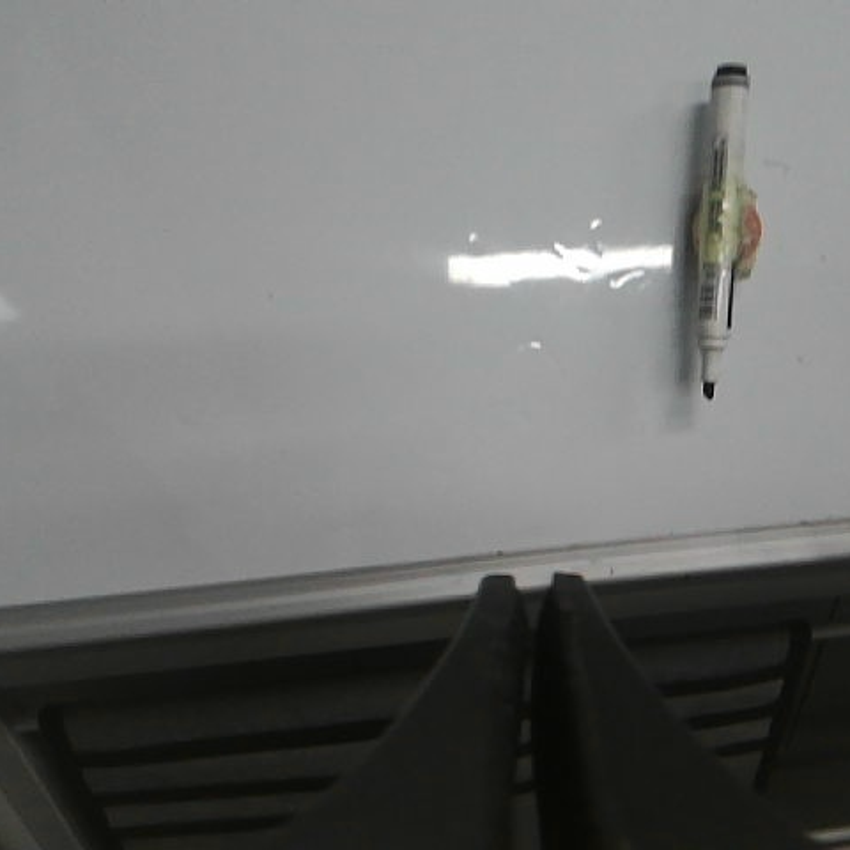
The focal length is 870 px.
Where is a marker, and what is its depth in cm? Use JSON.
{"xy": [721, 199], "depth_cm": 35.0}
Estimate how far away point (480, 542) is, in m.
0.379
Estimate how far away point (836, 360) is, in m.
0.391
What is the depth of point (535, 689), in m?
0.109
